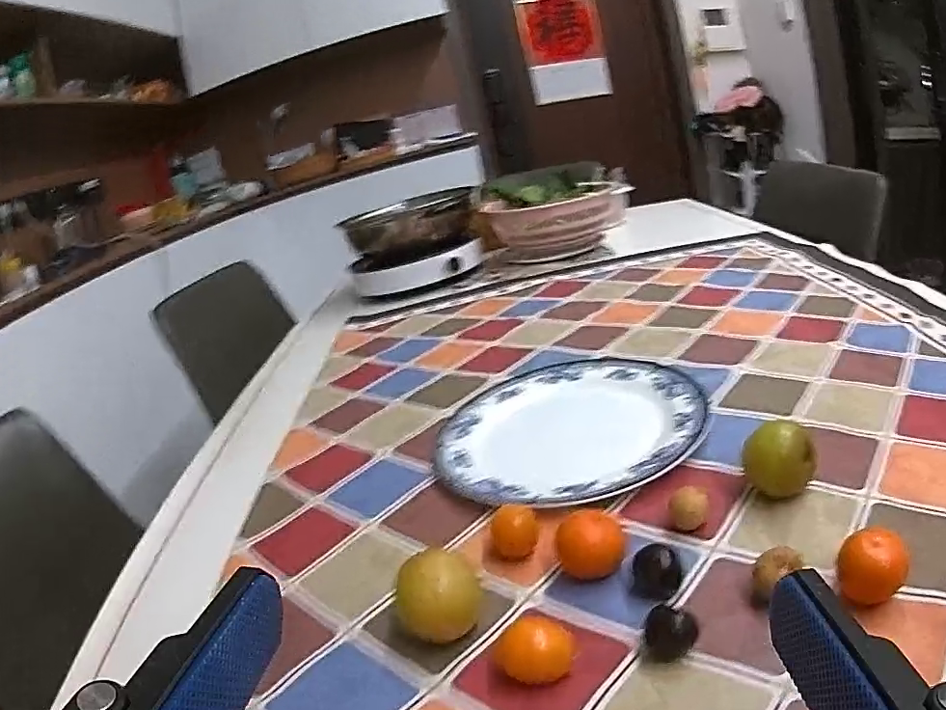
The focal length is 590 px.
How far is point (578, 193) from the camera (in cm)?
103.0
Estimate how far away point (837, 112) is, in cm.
171.7
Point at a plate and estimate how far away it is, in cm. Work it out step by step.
Location: (582, 430)
Edges: (435, 456), (707, 409)
Size in the image = √((707 - 435)² + (456 - 409)²) = 276 px
True size ≈ 21.4 cm
Depth = focal length × true size / size in the image = 590 × 21.4 / 276 = 45.7 cm
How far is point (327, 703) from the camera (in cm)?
27.2
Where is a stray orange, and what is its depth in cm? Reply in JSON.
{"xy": [872, 557], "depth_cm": 24.4}
